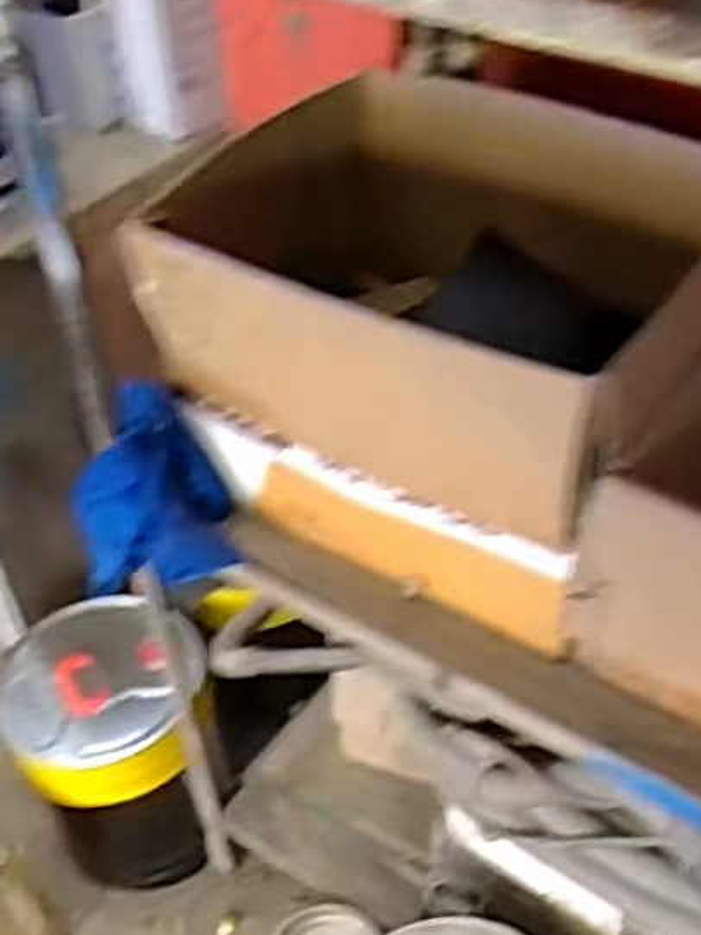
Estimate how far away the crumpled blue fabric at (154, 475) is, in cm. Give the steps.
Opposite edges: (126, 381), (126, 590)
Physical size ≈ 19.5 cm
Size in pixels = 590 − 381 = 209 px
Focal length ≈ 1130 px
Distance = focal length × physical size / size in pixels = 1130 × 19.5 / 209 = 105.4 cm
